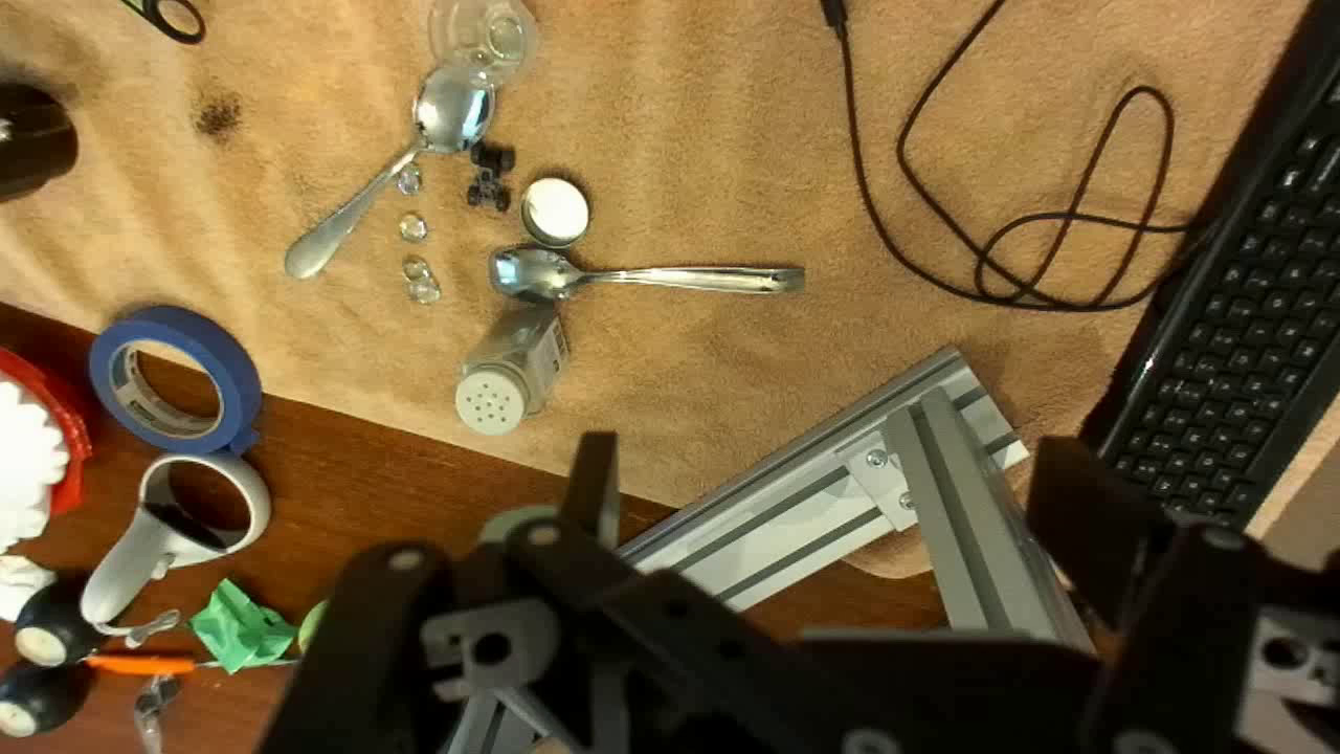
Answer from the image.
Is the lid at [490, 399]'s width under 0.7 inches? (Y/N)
N.
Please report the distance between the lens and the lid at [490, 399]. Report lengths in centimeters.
The camera is separated from the lid at [490, 399] by 43.2 centimeters.
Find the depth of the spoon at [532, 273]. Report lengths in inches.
From where the picture was taken, the spoon at [532, 273] is about 19.7 inches away.
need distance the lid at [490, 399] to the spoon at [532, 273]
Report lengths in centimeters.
A string stretched from the lid at [490, 399] to the spoon at [532, 273] would measure 10.7 centimeters.
